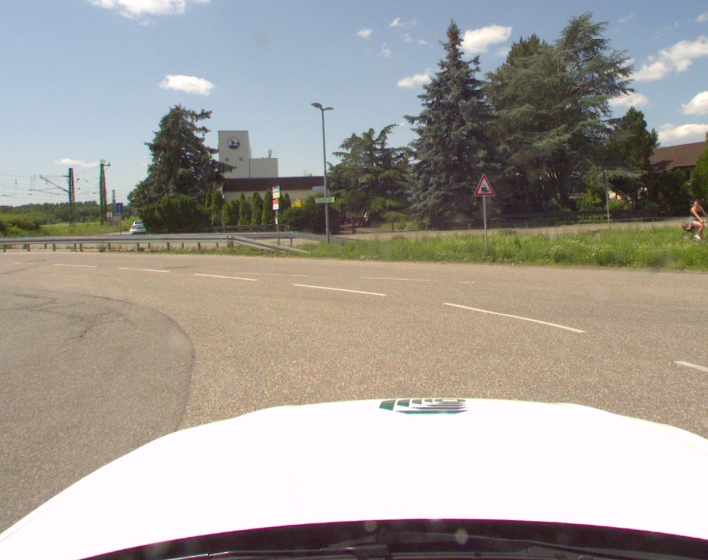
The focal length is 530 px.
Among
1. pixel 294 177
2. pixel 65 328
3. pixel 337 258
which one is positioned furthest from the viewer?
pixel 294 177

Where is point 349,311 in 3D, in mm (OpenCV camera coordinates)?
(-32, 449, 8524)

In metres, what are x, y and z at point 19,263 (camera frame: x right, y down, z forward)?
(-13.82, -0.89, 24.09)

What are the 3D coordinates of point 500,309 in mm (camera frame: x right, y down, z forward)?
(2299, 441, 8141)

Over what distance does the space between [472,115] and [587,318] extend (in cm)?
3031

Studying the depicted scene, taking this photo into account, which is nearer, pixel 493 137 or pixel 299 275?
pixel 299 275

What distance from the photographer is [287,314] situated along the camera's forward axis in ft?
27.5

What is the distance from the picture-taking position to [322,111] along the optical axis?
71.6 ft

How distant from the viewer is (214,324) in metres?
7.95

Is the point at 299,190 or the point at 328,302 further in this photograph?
the point at 299,190

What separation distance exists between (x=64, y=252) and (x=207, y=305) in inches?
897

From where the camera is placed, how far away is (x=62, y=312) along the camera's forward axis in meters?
9.95

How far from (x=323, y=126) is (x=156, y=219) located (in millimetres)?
20934

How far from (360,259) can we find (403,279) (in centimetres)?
612

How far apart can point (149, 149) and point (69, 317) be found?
110 feet

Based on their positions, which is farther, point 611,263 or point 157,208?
point 157,208

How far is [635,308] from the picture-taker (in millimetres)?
7873

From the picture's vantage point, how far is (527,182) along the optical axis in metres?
39.6

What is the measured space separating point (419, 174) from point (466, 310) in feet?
96.8

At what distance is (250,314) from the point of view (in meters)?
8.58

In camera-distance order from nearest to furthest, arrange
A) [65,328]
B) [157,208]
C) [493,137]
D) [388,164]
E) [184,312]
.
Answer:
[65,328] < [184,312] < [493,137] < [157,208] < [388,164]

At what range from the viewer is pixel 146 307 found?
392 inches

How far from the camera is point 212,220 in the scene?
38.0m
